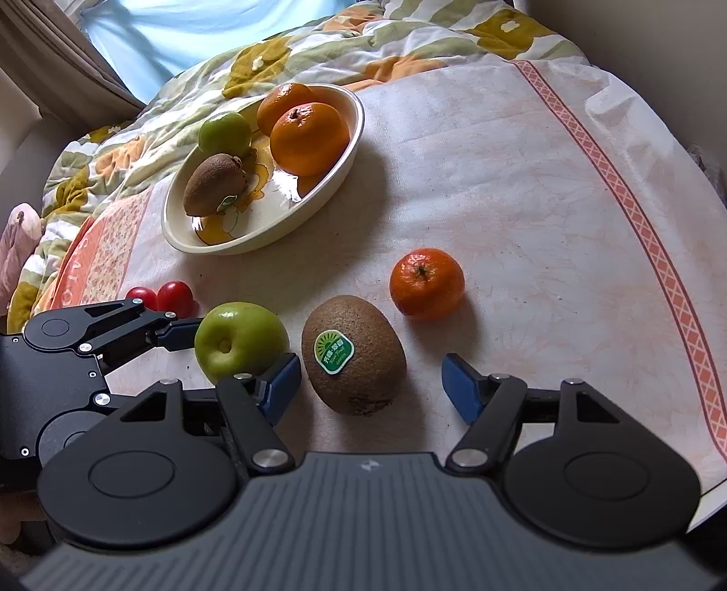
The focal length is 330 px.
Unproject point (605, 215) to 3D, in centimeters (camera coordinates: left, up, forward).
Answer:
(-15.4, 4.2, 17.7)

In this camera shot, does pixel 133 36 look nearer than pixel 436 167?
No

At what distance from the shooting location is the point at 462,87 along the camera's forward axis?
275mm

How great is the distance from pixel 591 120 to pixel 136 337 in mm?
358

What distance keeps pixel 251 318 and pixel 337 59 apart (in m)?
0.75

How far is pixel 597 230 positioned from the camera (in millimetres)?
175

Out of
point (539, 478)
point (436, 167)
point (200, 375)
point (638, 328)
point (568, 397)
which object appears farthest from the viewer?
point (436, 167)

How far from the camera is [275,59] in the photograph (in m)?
0.76

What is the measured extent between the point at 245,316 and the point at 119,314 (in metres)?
0.09

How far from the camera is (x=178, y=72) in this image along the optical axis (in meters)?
1.20

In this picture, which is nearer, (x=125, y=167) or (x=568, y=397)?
(x=568, y=397)

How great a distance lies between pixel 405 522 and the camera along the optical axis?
1.61 inches

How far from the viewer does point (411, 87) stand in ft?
0.97

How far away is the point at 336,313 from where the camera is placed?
16.3 centimetres

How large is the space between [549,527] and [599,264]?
176 millimetres

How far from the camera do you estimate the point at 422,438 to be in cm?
15.5

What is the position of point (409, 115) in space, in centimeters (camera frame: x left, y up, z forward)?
(-3.7, 14.5, 27.4)

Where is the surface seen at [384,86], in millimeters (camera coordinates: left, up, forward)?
(-17, 202, 313)

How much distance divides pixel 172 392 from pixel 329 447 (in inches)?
4.42

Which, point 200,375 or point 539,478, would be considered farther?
point 200,375

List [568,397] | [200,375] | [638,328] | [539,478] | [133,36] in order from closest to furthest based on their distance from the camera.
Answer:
[539,478], [568,397], [638,328], [200,375], [133,36]

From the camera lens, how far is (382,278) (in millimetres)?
205

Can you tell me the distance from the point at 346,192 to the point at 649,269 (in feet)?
0.71
